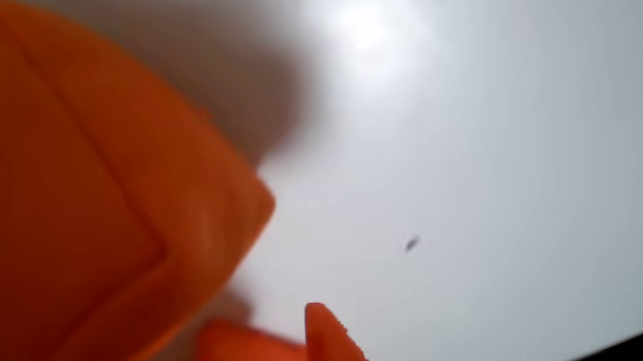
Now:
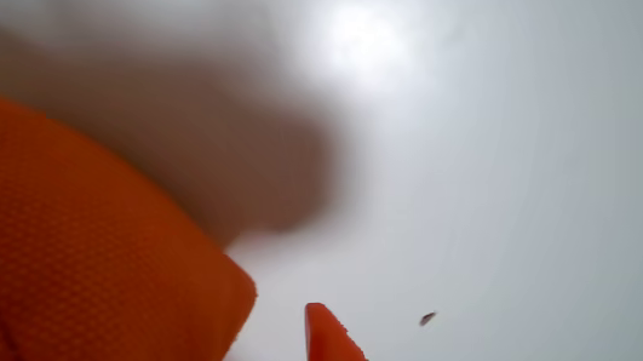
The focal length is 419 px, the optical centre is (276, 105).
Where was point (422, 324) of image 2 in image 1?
[405, 251]
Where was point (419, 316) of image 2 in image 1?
[403, 243]
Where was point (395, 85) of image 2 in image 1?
[392, 32]
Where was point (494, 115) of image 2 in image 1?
[471, 60]
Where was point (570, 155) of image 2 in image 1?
[533, 97]
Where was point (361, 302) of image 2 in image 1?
[356, 226]
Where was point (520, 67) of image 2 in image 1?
[492, 19]
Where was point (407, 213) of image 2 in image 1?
[397, 145]
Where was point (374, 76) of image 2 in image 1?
[375, 24]
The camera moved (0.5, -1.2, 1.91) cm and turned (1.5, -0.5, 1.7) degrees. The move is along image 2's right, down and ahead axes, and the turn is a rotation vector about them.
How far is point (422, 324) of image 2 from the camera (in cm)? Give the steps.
Match in image 1: (405, 251)
Lens distortion: small
Corrected for the turn = (405, 251) rotated by (-1.5, 0.5, -1.7) degrees = (415, 260)
Disparity in y = 260 - 324 = -64 px
Pixels from centre = 260 - 105 = 155 px
Depth = (focal length * move down - pixels from centre * move ahead) / disparity = (419 * (-1.2) - 155 * 1.91) / (-64) = (-502.8 - 296.05) / (-64) = -798.85 / (-64) = 12.5 cm
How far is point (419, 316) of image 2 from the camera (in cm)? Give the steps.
Match in image 1: (403, 243)
Lens distortion: small
Corrected for the turn = (403, 243) rotated by (-1.5, 0.5, -1.7) degrees = (412, 252)
Disparity in y = 252 - 316 = -64 px
Pixels from centre = 252 - 105 = 147 px
Depth = (focal length * move down - pixels from centre * move ahead) / disparity = (419 * (-1.2) - 147 * 1.91) / (-64) = (-502.8 - 280.77) / (-64) = -783.57 / (-64) = 12.2 cm
